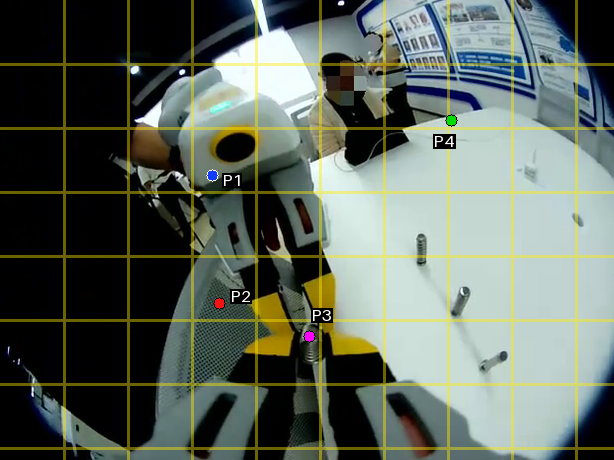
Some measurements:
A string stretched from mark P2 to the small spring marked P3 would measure 8 in.
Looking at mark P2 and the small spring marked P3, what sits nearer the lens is the small spring marked P3.
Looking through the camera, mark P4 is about 24 in away.
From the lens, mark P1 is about 5 in away.
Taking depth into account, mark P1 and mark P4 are 36 in apart.
